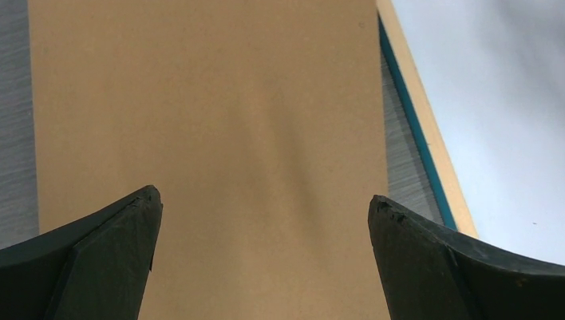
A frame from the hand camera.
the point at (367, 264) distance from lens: 0.29 metres
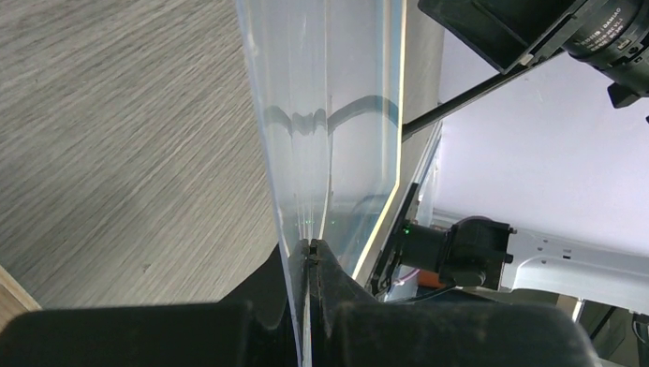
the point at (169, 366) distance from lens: 0.03 metres
